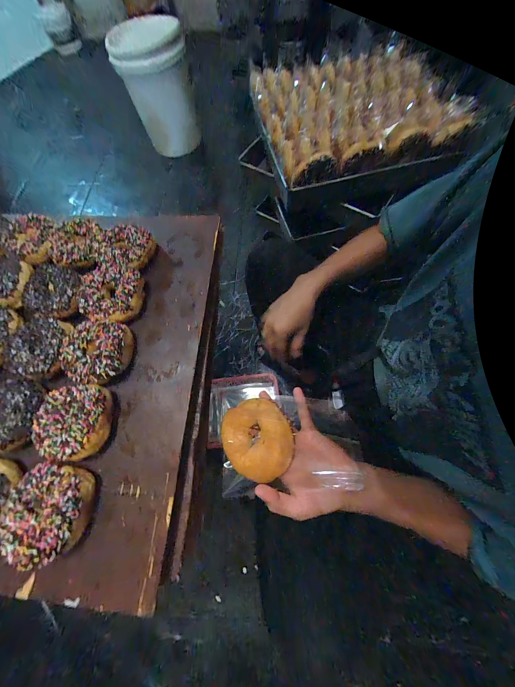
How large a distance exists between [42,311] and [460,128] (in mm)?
840

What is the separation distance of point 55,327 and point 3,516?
236 millimetres

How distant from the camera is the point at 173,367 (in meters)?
0.347

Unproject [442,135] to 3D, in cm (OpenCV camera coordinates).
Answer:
(37.6, -42.3, 46.7)

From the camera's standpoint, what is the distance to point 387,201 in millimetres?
553

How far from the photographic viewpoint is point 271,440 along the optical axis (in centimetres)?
26.6

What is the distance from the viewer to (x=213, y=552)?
316 mm

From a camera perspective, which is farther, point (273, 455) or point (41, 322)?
point (41, 322)

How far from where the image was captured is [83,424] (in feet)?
0.936

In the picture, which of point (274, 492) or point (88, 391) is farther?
point (88, 391)

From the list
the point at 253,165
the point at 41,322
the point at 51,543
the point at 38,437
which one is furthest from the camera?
the point at 253,165

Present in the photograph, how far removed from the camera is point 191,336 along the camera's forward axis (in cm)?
36.3

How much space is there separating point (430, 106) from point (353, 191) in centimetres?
21.3

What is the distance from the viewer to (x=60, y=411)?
0.298 metres

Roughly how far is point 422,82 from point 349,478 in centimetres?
82.5

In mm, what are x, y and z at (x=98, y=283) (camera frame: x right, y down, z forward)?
(-250, -95, 363)

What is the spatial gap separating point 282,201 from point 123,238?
34.8cm

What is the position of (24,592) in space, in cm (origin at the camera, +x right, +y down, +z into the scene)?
(-26.5, 28.4, 26.2)

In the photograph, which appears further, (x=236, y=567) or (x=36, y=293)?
(x=36, y=293)

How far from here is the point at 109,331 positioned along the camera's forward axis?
32.6cm

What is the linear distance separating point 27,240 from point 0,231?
6.2 cm

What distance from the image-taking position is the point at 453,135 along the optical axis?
1.534ft

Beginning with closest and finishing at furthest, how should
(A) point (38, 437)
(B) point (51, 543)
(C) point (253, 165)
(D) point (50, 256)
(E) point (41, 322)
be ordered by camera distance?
(B) point (51, 543)
(A) point (38, 437)
(E) point (41, 322)
(D) point (50, 256)
(C) point (253, 165)
